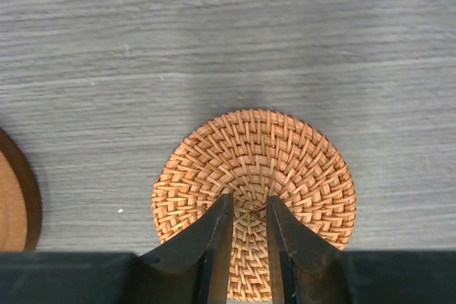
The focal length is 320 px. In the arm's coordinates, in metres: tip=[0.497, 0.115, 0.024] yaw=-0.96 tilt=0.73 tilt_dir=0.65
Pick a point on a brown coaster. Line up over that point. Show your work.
Brown coaster: pixel (20, 199)
Where the gripper would land: (248, 200)
Gap right in the image ~ -0.112 m
Gap up in the image ~ 0.000 m
Image right, in the arm's axes = (cos(yaw), sin(yaw)) = (cos(-0.96), sin(-0.96)) = (0.574, -0.819)
Image up, in the arm's axes = (-sin(yaw), cos(yaw)) = (0.819, 0.574)
Move = gap right * image right + gap up * image up = -0.112 * (0.574, -0.819) + 0.000 * (0.819, 0.574) = (-0.064, 0.092) m
New position = tip + move = (0.497, 0.115) + (-0.064, 0.092) = (0.433, 0.207) m
Distance to move = sqrt((-0.064)**2 + 0.092**2) = 0.112 m
Lined up before moving (within 0.02 m)? 0.112 >= 0.02, so no
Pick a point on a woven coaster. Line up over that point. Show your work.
Woven coaster: pixel (252, 154)
Where the gripper would land: (248, 200)
Gap right in the image ~ 0.002 m
Gap up in the image ~ 0.023 m
Image right, in the arm's axes = (cos(yaw), sin(yaw)) = (cos(-0.96), sin(-0.96)) = (0.574, -0.819)
Image up, in the arm's axes = (-sin(yaw), cos(yaw)) = (0.819, 0.574)
Move = gap right * image right + gap up * image up = 0.002 * (0.574, -0.819) + 0.023 * (0.819, 0.574) = (0.020, 0.012) m
New position = tip + move = (0.497, 0.115) + (0.020, 0.012) = (0.517, 0.127) m
Distance to move = sqrt(0.020**2 + 0.012**2) = 0.023 m
Lined up before moving (within 0.02 m)? 0.023 >= 0.02, so no
